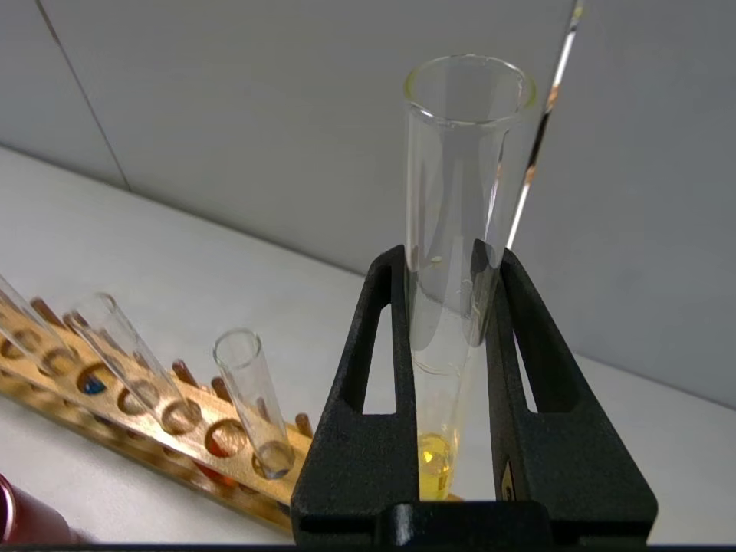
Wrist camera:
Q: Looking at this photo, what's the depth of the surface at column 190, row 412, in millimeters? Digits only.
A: 288
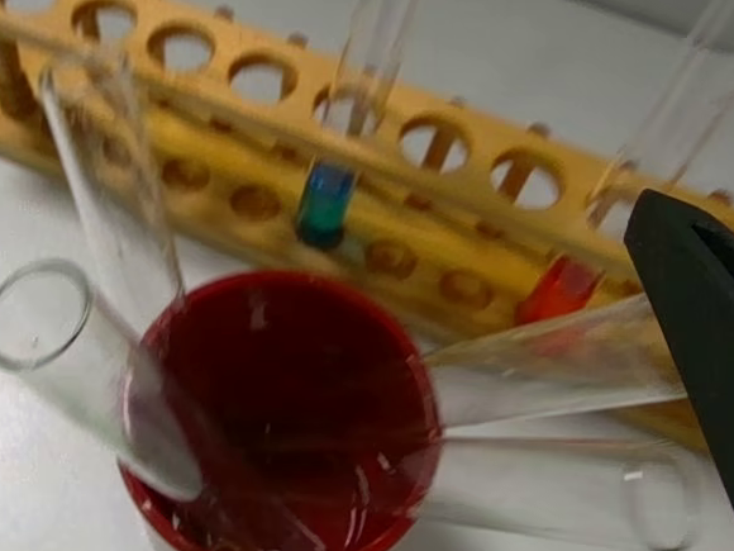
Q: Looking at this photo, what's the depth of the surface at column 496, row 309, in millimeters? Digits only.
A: 319
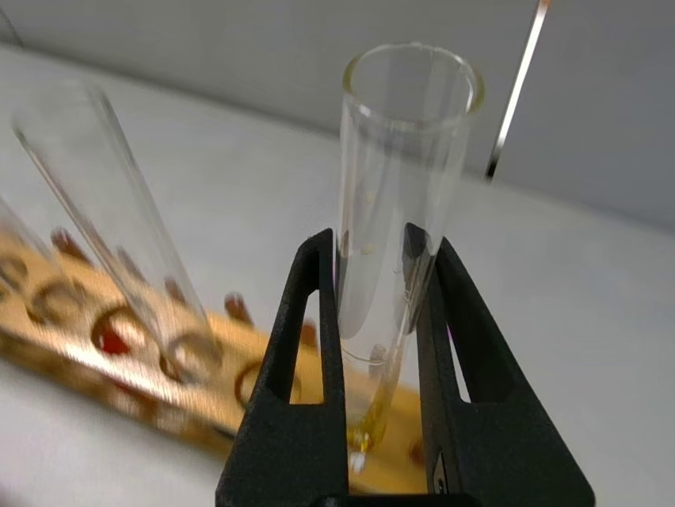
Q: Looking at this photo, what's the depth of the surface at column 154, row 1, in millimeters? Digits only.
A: 334
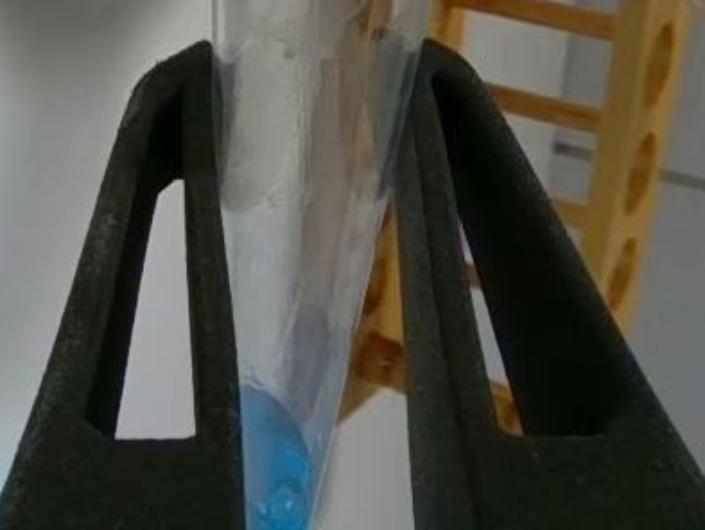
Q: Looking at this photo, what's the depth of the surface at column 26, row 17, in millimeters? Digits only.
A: 217
